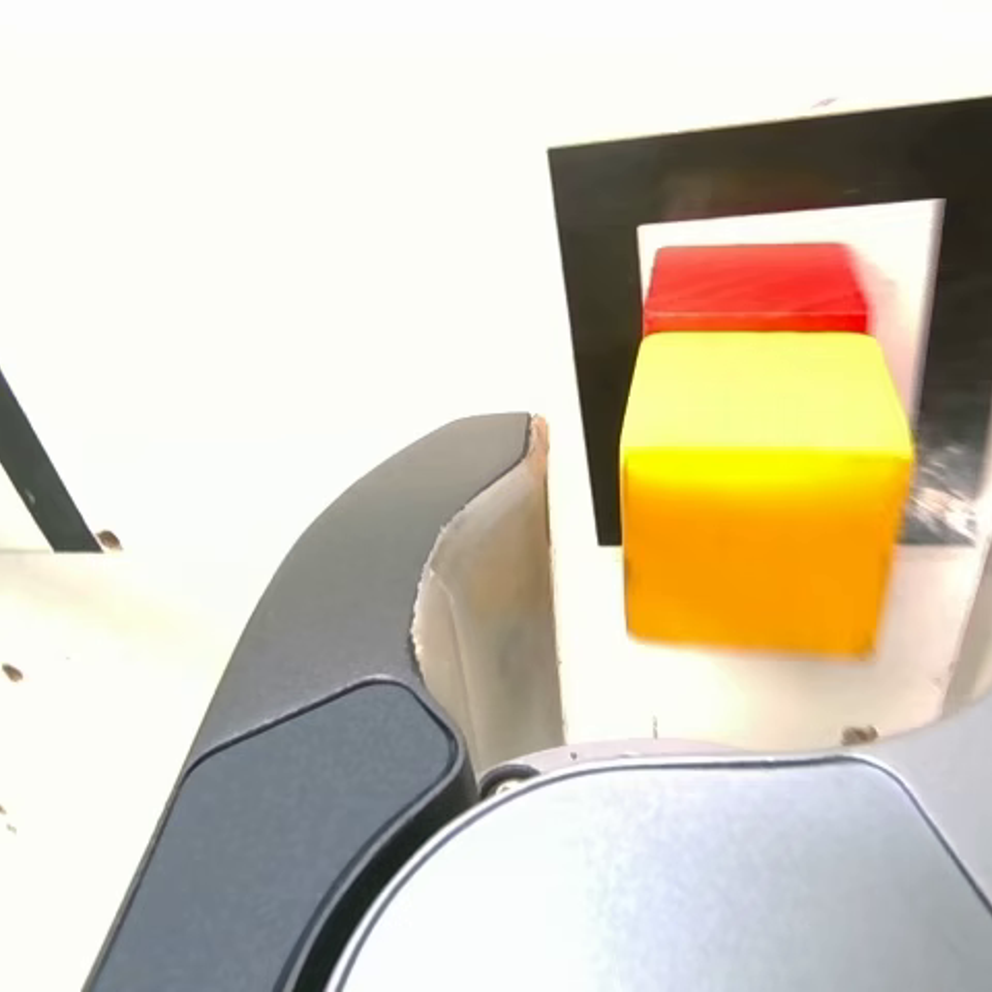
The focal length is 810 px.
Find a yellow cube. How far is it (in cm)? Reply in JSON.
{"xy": [763, 445], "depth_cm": 11.3}
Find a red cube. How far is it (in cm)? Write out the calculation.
Location: (707, 288)
Opposite edges: (649, 289), (860, 287)
Size in the image = √((860 − 649)² + (289 − 287)²) = 211 px
Actual size ≈ 3.9 cm
Distance from the camera = focal length × actual size / size in the image = 810 × 3.9 / 211 = 15.0 cm
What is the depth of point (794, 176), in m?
0.17
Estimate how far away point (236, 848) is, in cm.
6.1
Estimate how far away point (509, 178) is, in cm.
17.7
